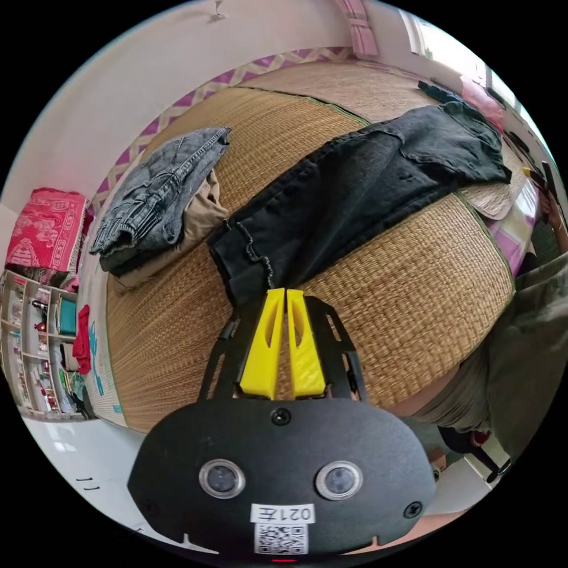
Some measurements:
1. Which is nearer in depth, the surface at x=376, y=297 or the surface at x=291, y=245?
The surface at x=376, y=297
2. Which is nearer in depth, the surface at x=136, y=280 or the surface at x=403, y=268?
The surface at x=403, y=268
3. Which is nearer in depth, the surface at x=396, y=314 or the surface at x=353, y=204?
The surface at x=396, y=314
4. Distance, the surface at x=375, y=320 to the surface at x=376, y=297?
0.041m
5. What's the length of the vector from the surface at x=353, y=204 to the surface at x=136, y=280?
0.665m
